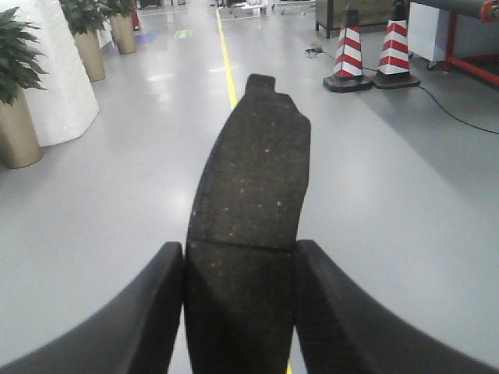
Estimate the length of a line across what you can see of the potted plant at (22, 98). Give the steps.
True size: about 90.0 cm
Endpoints: (22, 22), (22, 166)
Apparent size = 166 - 22 = 144 px
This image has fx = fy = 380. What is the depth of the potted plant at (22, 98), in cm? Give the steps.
Distance = focal length * true size / apparent size = 380 * 90.0 / 144 = 237.5 cm
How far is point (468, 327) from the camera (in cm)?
122.4
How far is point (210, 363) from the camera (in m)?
0.12
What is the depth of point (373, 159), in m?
2.21
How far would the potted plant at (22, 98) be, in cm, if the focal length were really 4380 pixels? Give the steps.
Distance = focal length * true size / apparent size = 4380 * 90.0 / 144 = 2737.5 cm
